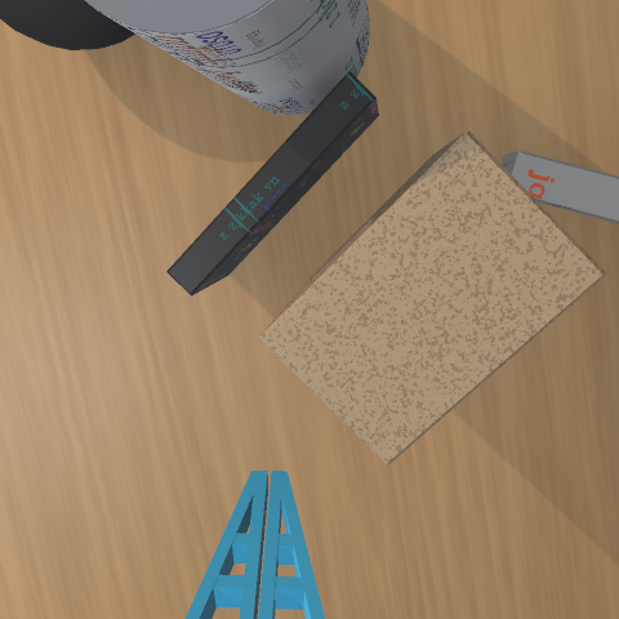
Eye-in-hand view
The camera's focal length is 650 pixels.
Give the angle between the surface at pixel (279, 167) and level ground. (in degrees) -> 0 deg
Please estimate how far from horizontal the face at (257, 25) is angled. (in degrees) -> 90 deg
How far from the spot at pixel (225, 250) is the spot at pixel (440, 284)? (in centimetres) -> 8.0 cm
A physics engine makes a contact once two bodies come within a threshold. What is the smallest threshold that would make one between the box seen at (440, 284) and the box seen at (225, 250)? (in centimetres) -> 2.2 cm
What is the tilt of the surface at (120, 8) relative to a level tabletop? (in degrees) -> 45 deg
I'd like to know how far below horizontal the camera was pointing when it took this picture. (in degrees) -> 77 deg
